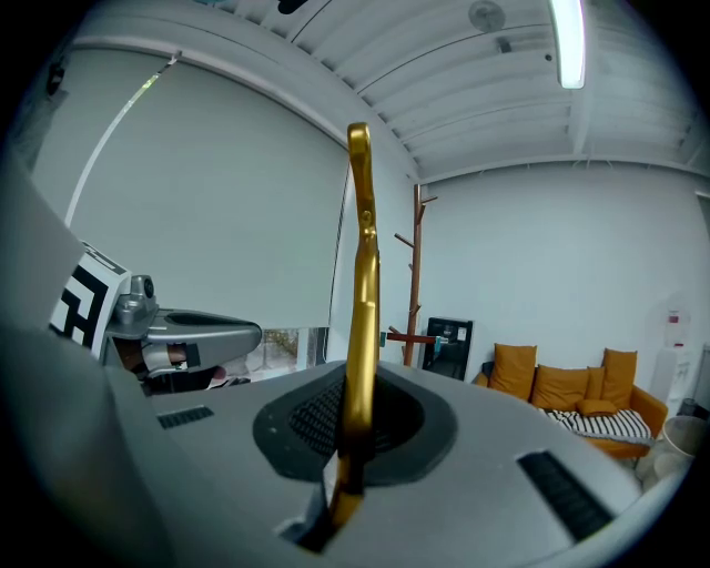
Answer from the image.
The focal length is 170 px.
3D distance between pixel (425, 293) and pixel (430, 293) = 0.07 meters.
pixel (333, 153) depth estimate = 1.34 meters.
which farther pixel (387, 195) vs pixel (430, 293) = Pixel (430, 293).
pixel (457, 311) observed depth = 1.60 meters.
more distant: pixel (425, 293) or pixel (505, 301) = Pixel (425, 293).
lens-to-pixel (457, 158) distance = 1.63 meters.
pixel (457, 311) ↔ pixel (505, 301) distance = 0.49 meters.
